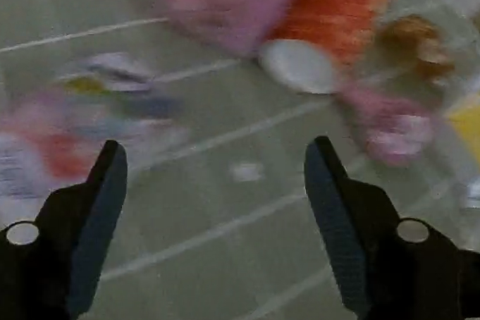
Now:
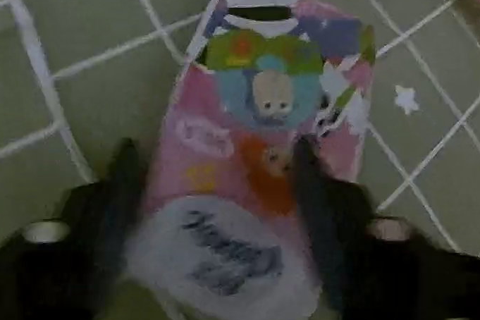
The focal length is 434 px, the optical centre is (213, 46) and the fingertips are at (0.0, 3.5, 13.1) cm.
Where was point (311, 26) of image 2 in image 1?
[177, 112]
